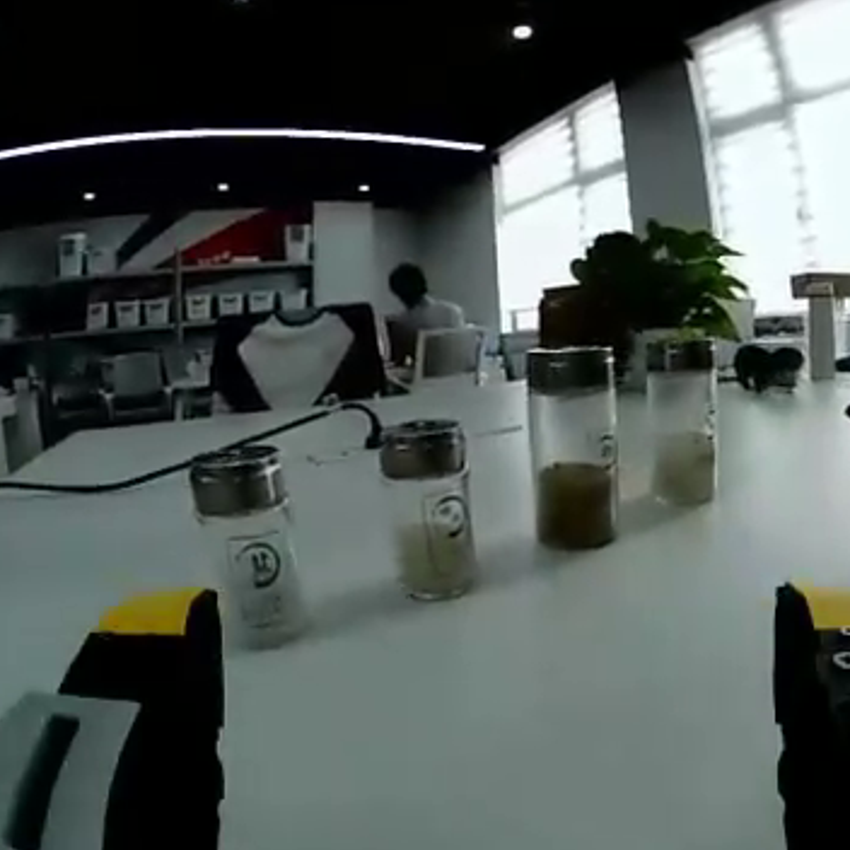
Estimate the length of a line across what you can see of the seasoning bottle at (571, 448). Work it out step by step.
Actual span ≈ 5.1 cm
Endpoints: (533, 450), (617, 447)
Span in pixels = √((617 − 533)² + (450 − 447)²) = 84 px
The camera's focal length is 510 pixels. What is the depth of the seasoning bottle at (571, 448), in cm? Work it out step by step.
Depth = focal length × actual span / span in pixels = 510 × 5.1 / 84 = 31.0 cm
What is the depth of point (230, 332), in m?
1.215
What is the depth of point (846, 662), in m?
0.064
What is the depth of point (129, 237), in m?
4.082
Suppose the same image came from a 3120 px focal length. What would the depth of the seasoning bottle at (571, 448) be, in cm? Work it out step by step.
Depth = focal length × actual span / span in pixels = 3120 × 5.1 / 84 = 189.4 cm
